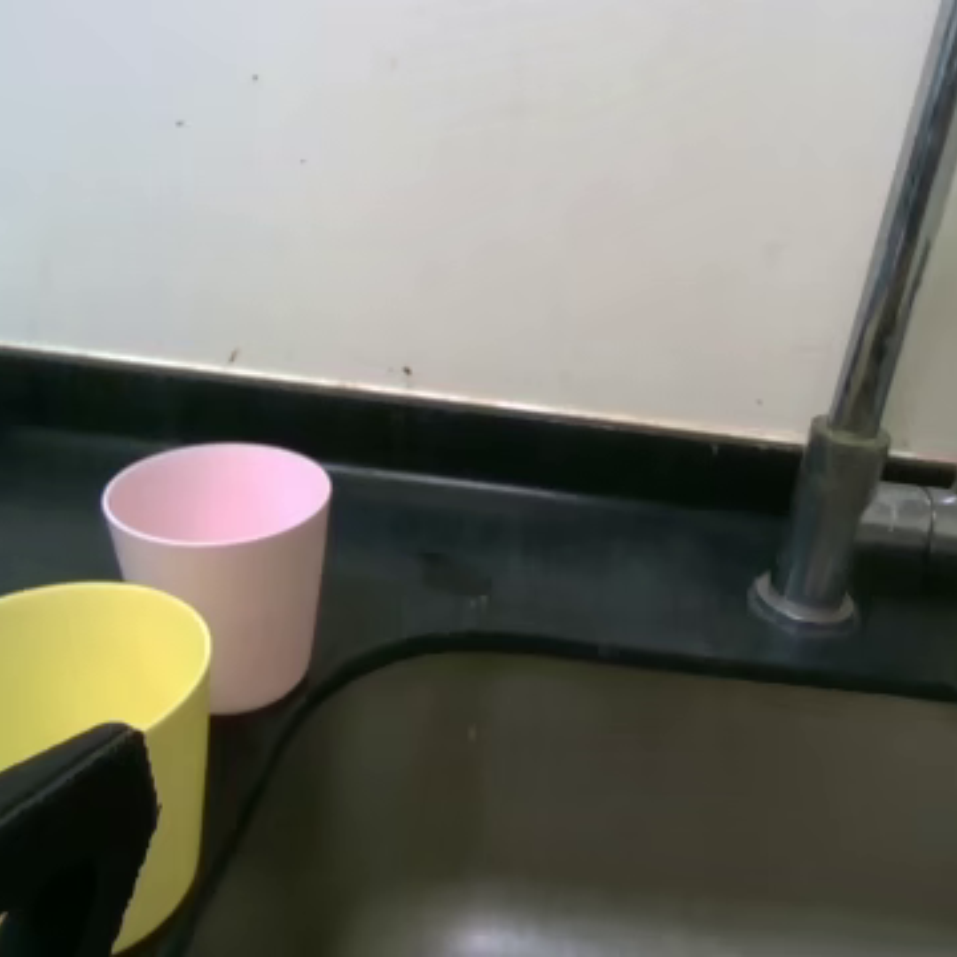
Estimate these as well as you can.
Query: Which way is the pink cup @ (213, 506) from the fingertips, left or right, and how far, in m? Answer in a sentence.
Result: For the fingers to line up with the pink cup @ (213, 506), the hand should shift 0.147 metres to the left.
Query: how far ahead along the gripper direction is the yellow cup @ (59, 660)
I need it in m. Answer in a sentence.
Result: Ignoring sideways offset, the yellow cup @ (59, 660) is ahead of the fingertips along the gripper's pointing direction by 0.125 metres.
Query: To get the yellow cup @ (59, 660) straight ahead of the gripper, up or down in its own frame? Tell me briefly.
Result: You'd move down.
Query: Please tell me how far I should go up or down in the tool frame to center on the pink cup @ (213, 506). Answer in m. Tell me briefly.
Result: Move the gripper 0.097 metres down.
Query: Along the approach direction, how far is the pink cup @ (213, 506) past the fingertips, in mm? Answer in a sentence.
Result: The remaining forward travel before the fingers are even with the pink cup @ (213, 506) is 225 millimetres.
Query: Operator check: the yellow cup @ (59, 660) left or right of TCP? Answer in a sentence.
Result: Horizontally, the yellow cup @ (59, 660) is offset from the gripper to the left.
